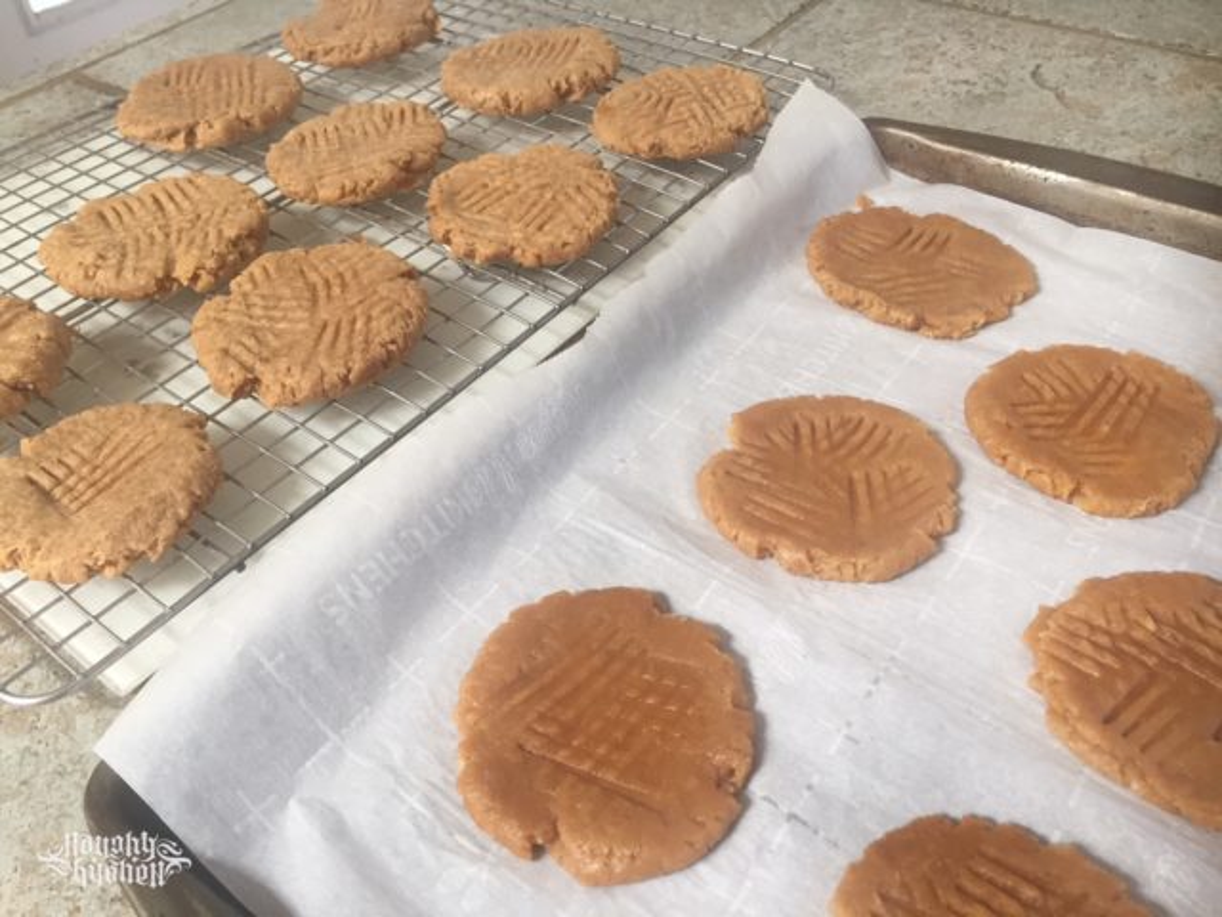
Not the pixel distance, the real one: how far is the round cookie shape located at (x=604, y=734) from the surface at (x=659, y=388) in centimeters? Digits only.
12.6
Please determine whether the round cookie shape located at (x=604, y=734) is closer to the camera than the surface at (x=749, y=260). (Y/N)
Y.
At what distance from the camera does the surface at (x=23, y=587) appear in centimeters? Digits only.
43.6
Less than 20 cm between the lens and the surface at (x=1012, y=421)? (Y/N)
N.
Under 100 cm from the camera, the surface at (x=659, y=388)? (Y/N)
Y.
